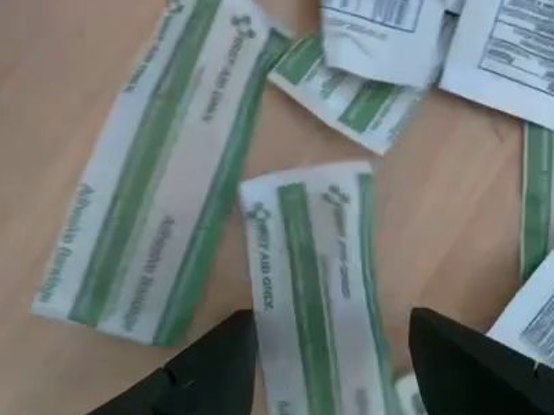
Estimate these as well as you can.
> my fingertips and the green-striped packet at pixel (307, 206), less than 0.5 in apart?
nope
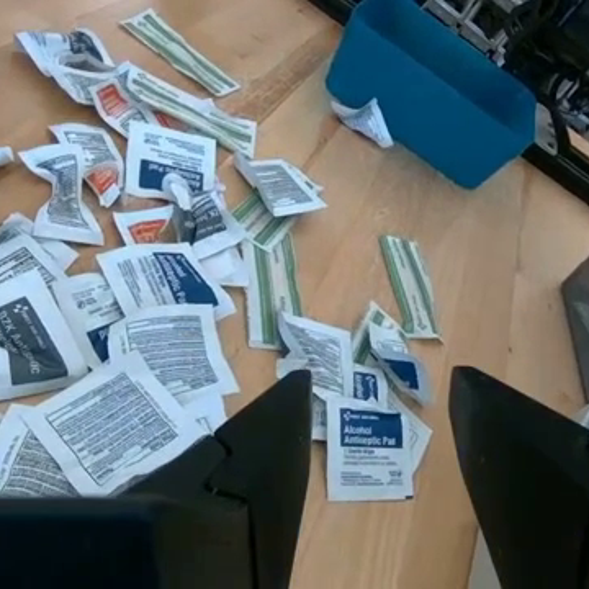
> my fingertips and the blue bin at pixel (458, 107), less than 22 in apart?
yep
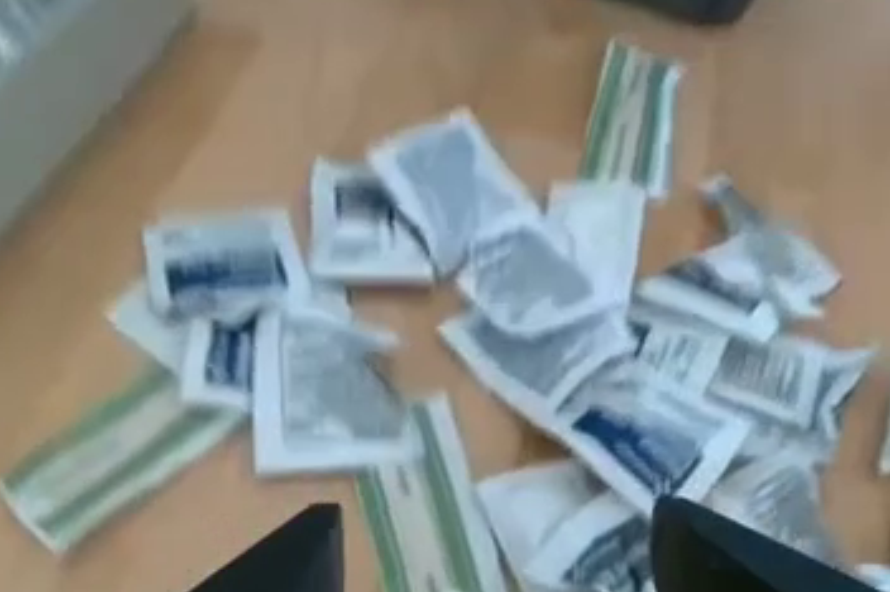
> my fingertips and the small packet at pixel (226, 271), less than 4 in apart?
nope
